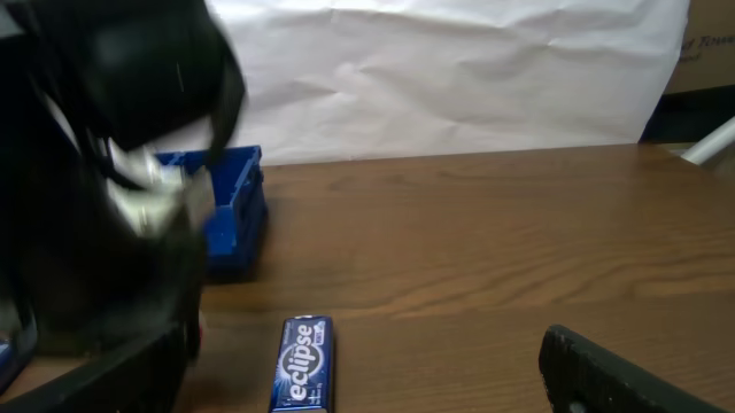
Looking down the gripper's axis, the fingertips are behind the blue tray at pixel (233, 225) by 22.9 centimetres.
The arm brings its fingertips to the blue pack by translating the gripper 4.4 centimetres left, 14.3 centimetres down and 10.3 centimetres forward.
